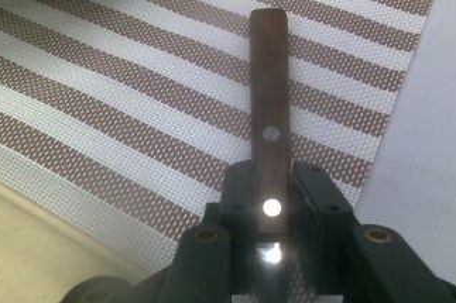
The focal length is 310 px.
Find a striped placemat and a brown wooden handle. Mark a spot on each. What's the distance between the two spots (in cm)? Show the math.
Striped placemat: pixel (99, 90), depth ≈ 12.8 cm
Brown wooden handle: pixel (268, 73), depth ≈ 9.9 cm
Gap in the image plane ≈ 6.9 cm
Depth gap = 12.8 − 9.9 = 2.9 cm
Straight-line distance = √(gap in the image plane² + depth gap²) = √(6.9² + 2.9²) = 7.5 cm
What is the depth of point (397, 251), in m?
0.061
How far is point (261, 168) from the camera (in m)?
0.088
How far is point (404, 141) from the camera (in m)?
0.116
